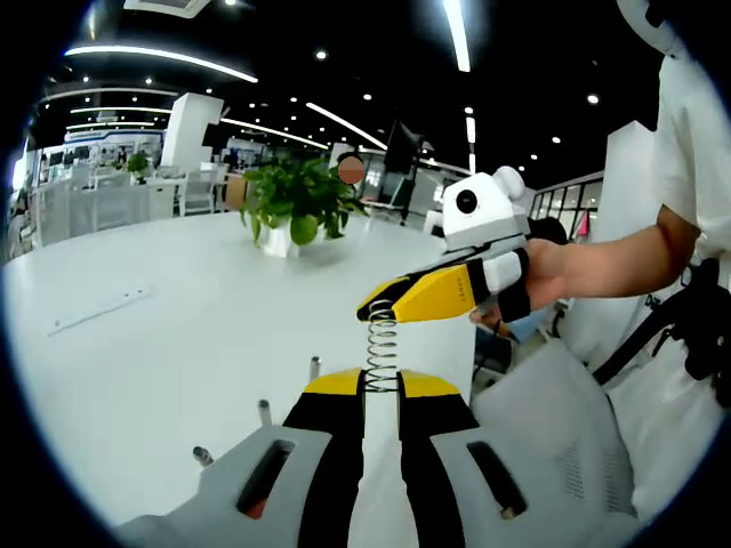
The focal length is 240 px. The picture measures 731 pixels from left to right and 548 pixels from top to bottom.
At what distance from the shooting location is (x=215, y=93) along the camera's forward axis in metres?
3.485

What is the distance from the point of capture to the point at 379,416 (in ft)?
0.866

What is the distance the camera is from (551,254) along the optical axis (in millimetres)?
191

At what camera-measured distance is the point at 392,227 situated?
1.630m

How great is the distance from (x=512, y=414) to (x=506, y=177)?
0.904 feet

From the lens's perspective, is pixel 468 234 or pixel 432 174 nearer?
pixel 468 234

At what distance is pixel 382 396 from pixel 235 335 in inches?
9.55

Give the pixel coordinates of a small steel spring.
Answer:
(383, 344)

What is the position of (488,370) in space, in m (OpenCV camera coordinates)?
(0.564, 0.508, 1.029)

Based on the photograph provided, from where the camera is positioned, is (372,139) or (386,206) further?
(372,139)

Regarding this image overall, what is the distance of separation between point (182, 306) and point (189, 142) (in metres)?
5.695

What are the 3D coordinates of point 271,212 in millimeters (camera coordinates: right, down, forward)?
(-274, -147, 590)

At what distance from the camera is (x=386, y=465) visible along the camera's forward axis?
7.73 inches

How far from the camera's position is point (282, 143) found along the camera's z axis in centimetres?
547.7

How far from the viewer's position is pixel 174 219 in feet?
2.484

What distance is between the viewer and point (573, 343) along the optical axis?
1879mm

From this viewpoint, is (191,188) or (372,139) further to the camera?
(372,139)

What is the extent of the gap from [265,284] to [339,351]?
25.0cm
